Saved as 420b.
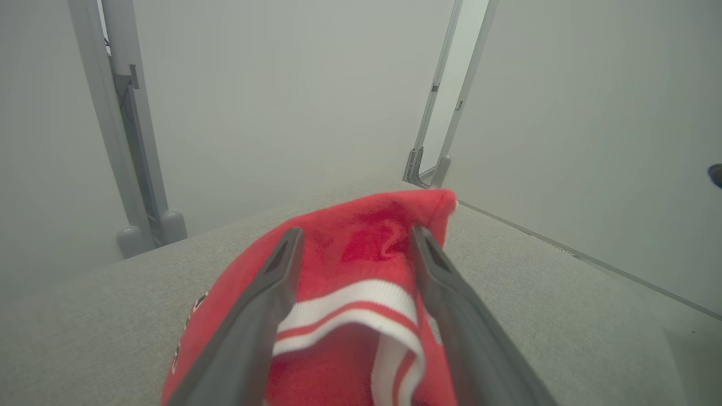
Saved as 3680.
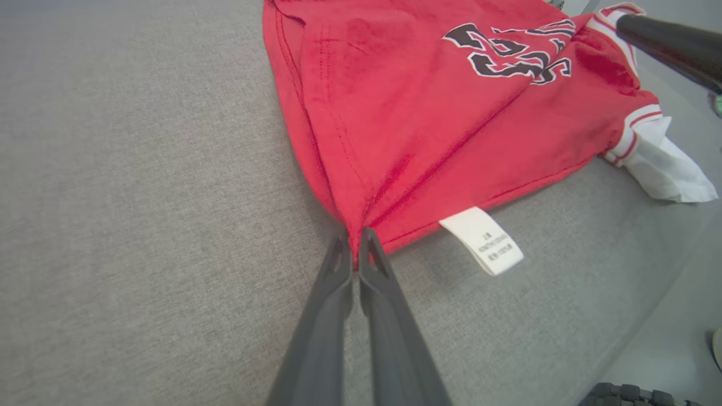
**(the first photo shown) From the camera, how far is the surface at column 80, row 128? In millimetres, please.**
368 millimetres

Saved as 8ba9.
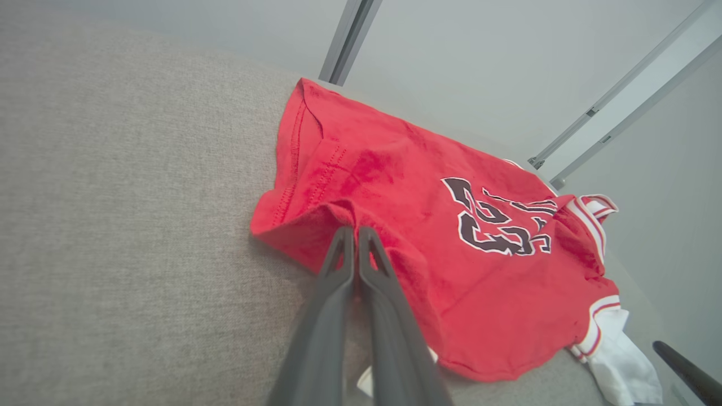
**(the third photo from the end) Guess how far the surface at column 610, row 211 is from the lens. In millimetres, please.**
793 millimetres

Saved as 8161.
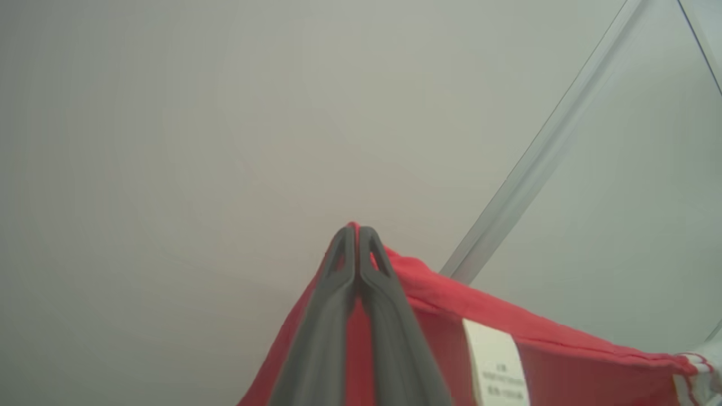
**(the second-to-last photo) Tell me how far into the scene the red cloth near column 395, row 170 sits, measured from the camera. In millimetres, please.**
233 millimetres

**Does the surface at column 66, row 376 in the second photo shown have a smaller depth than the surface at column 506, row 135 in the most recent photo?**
Yes

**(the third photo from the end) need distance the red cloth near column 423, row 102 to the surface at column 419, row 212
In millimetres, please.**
82 millimetres

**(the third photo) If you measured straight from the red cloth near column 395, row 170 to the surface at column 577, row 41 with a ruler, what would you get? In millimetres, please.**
881 millimetres

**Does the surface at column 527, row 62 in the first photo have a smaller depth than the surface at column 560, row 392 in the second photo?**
No

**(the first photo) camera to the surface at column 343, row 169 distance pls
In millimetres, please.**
873 millimetres

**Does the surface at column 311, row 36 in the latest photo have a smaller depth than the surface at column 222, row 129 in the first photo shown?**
Yes

